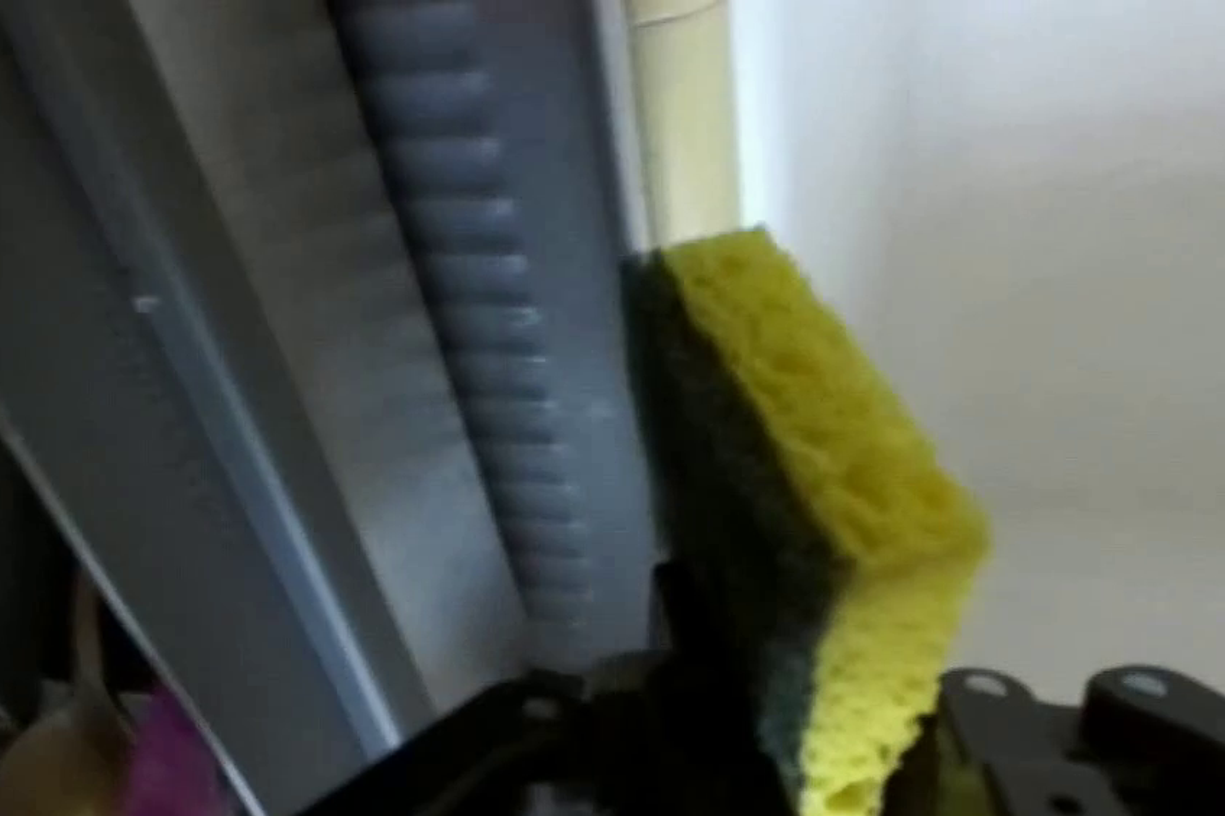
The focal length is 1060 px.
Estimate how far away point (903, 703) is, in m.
0.104
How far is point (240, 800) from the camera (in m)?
0.195
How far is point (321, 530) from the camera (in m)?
0.197
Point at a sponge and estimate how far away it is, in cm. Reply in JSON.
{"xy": [820, 518], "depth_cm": 9.3}
